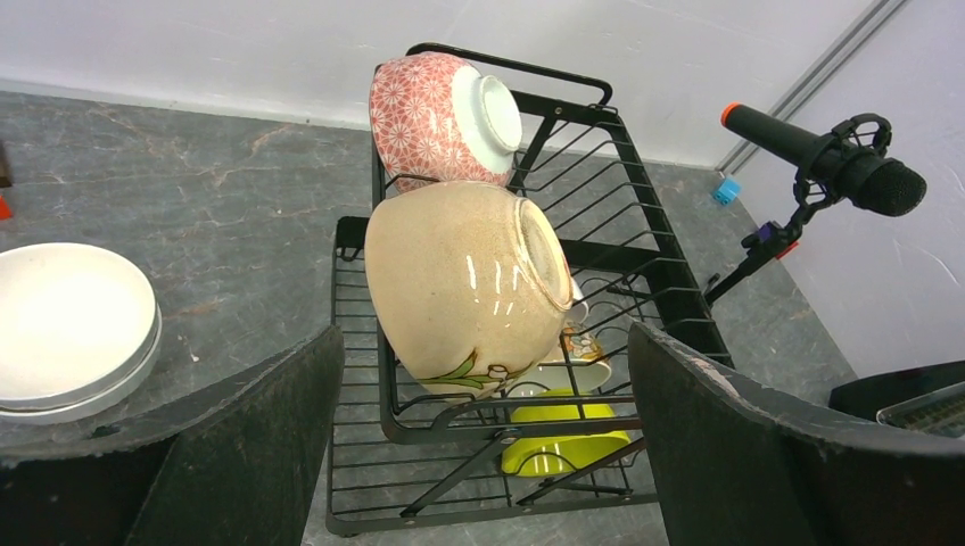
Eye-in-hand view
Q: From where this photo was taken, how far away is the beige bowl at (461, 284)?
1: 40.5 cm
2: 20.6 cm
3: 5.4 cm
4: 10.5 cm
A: 2
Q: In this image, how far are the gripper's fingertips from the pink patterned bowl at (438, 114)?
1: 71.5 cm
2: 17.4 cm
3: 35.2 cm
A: 2
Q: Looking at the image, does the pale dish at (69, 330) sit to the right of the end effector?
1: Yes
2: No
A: 2
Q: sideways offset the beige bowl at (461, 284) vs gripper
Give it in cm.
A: 1.0 cm left
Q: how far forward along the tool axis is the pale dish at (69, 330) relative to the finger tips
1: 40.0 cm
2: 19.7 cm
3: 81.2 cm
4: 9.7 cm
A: 4
